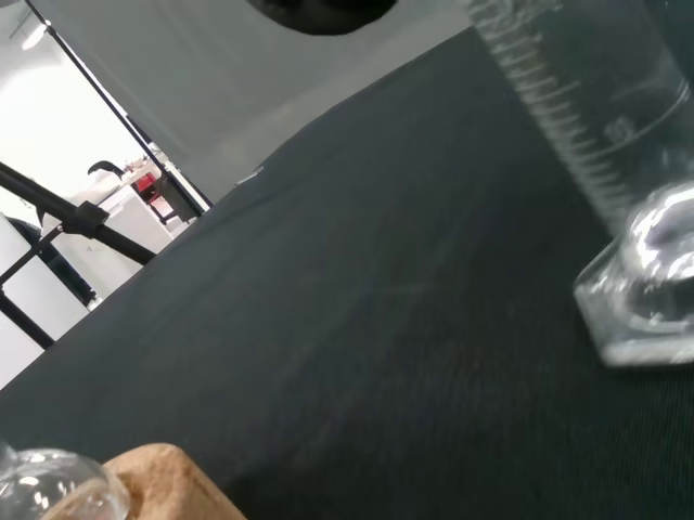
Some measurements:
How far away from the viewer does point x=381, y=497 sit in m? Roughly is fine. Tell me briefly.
Point x=381, y=497 is at a depth of 0.15 meters.
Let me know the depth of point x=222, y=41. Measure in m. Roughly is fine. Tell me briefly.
Looking through the camera, point x=222, y=41 is about 1.94 meters away.
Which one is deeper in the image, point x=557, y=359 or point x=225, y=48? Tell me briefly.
Out of point x=225, y=48 and point x=557, y=359, the one further from the camera is point x=225, y=48.
